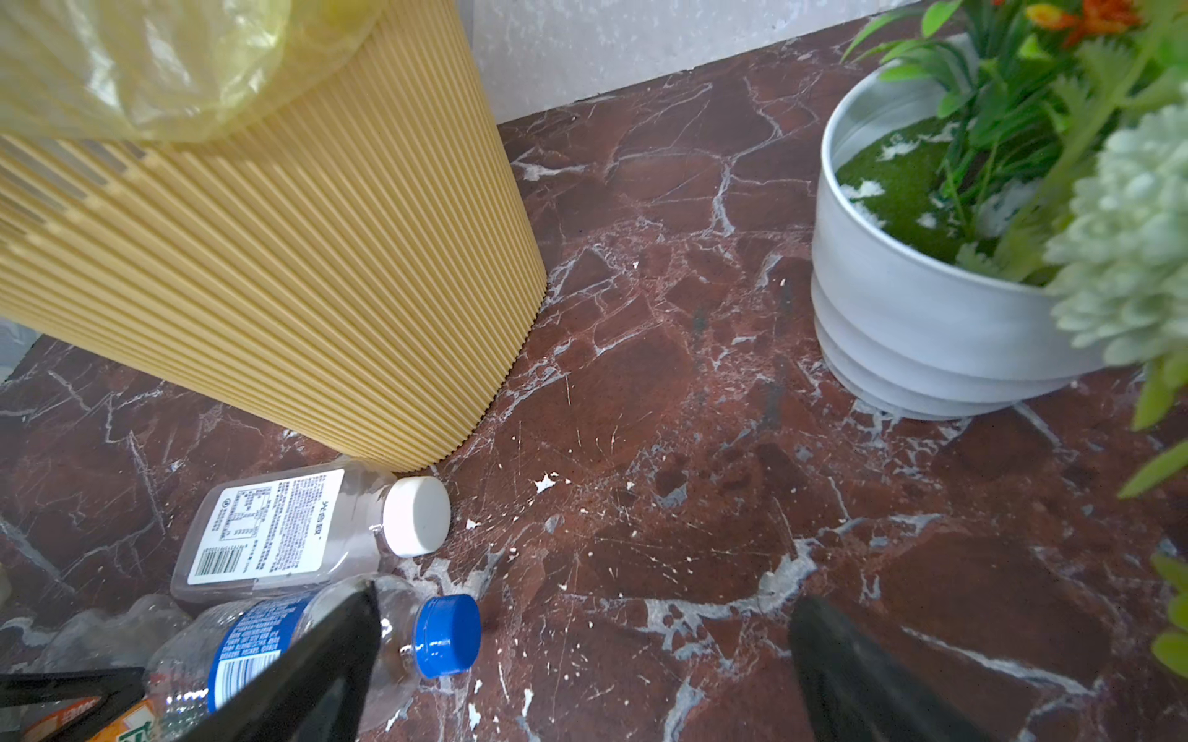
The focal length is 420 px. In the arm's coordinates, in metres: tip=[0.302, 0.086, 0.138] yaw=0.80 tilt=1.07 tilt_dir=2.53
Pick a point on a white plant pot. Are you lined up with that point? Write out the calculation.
White plant pot: pixel (942, 344)
Going straight down, the gripper lands at: (651, 640)
Error right in the picture ≈ 0.122 m
Error up in the picture ≈ 0.078 m
Picture right, in the arm's axes = (cos(yaw), sin(yaw)) = (cos(0.80), sin(0.80)) = (0.697, 0.717)
Picture up, in the arm's axes = (-sin(yaw), cos(yaw)) = (-0.717, 0.697)
Move = error right × picture right + error up × picture up = 0.122 × (0.697, 0.717) + 0.078 × (-0.717, 0.697) = (0.029, 0.142) m
New position = tip + move = (0.302, 0.086) + (0.029, 0.142) = (0.331, 0.228) m
Length of the move = √(0.029² + 0.142²) = 0.145 m
Lined up (within 0.02 m)? 0.145 ≥ 0.02, so no
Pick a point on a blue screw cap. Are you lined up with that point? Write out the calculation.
Blue screw cap: pixel (447, 635)
Going straight down, the gripper lands at: (651, 640)
Error right in the picture ≈ -0.084 m
Error up in the picture ≈ 0.002 m
Picture right, in the arm's axes = (cos(yaw), sin(yaw)) = (cos(0.80), sin(0.80)) = (0.697, 0.717)
Picture up, in the arm's axes = (-sin(yaw), cos(yaw)) = (-0.717, 0.697)
Move = error right × picture right + error up × picture up = -0.084 × (0.697, 0.717) + 0.002 × (-0.717, 0.697) = (-0.060, -0.059) m
New position = tip + move = (0.302, 0.086) + (-0.060, -0.059) = (0.242, 0.027) m
Length of the move = √((-0.060)² + (-0.059)²) = 0.084 m
Lined up (within 0.02 m)? 0.084 ≥ 0.02, so no
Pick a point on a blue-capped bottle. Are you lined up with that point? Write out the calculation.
Blue-capped bottle: pixel (241, 635)
Going straight down, the gripper lands at: (651, 640)
Error right in the picture ≈ -0.180 m
Error up in the picture ≈ 0.003 m
Picture right, in the arm's axes = (cos(yaw), sin(yaw)) = (cos(0.80), sin(0.80)) = (0.697, 0.717)
Picture up, in the arm's axes = (-sin(yaw), cos(yaw)) = (-0.717, 0.697)
Move = error right × picture right + error up × picture up = -0.180 × (0.697, 0.717) + 0.003 × (-0.717, 0.697) = (-0.128, -0.127) m
New position = tip + move = (0.302, 0.086) + (-0.128, -0.127) = (0.174, -0.041) m
Length of the move = √((-0.128)² + (-0.127)²) = 0.180 m
Lined up (within 0.02 m)? 0.180 ≥ 0.02, so no
